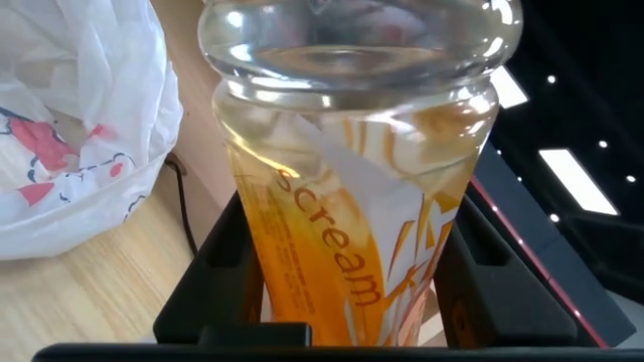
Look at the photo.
Prompt: Camera-wise, the bag seen at (x=70, y=120) or point (x=115, y=198), which is closer? Reply in plain English.
Response: Point (x=115, y=198) is nearer the lens.

Prompt: please estimate depth for point (x=117, y=44)
No need to be exact. Reply in plain English.
Response: Approximately 10 inches.

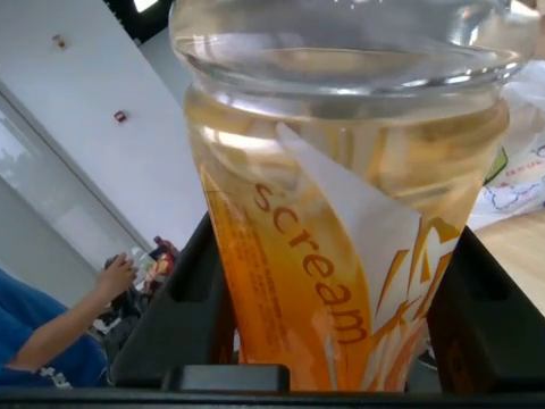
Prompt: Camera-wise, point (x=528, y=274) or point (x=543, y=177), which is closer? Reply in plain English.
Response: Point (x=528, y=274) is nearer the lens.

Prompt: please estimate depth for point (x=529, y=81)
No need to be exact. Reply in plain English.
Response: Approximately 21 inches.

